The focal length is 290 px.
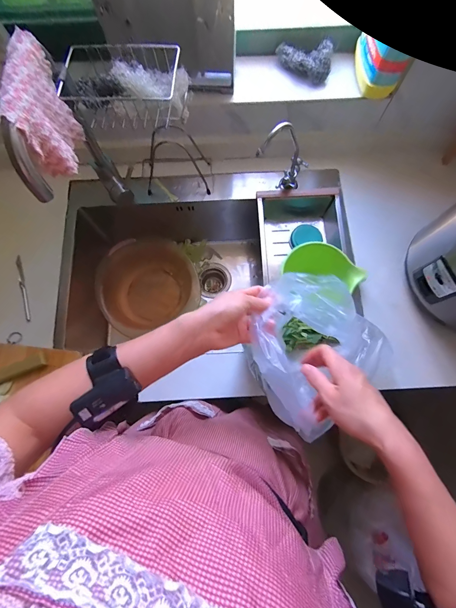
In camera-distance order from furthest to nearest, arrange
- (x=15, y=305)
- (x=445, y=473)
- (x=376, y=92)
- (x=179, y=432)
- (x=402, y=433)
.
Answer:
1. (x=445, y=473)
2. (x=15, y=305)
3. (x=376, y=92)
4. (x=179, y=432)
5. (x=402, y=433)

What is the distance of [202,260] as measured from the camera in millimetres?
884

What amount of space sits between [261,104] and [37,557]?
2.491ft

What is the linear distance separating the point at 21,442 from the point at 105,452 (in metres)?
0.11

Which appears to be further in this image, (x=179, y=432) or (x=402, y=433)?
(x=179, y=432)

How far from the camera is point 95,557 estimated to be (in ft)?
0.55

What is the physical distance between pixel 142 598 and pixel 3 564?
0.08 metres

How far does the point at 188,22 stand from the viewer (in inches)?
19.23

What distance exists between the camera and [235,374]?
0.60 metres

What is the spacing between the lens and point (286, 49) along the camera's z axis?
591 millimetres

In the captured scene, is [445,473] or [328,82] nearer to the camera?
[328,82]

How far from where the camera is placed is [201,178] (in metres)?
0.68

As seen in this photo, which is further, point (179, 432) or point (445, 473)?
point (445, 473)

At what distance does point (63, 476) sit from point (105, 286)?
0.64 metres

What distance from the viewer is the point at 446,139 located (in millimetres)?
679

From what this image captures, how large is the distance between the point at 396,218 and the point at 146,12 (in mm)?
748

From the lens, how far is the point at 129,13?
1.560ft

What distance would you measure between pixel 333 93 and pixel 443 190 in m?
0.38

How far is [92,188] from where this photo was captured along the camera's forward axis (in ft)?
2.30

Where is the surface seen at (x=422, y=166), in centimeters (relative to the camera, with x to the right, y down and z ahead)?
(49.7, -35.2, 73.3)

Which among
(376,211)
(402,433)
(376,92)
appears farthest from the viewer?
(376,211)

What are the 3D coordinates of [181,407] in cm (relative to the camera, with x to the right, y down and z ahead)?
(-7.5, 16.8, 46.4)

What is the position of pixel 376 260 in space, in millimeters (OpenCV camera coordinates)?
(441, -131, 854)
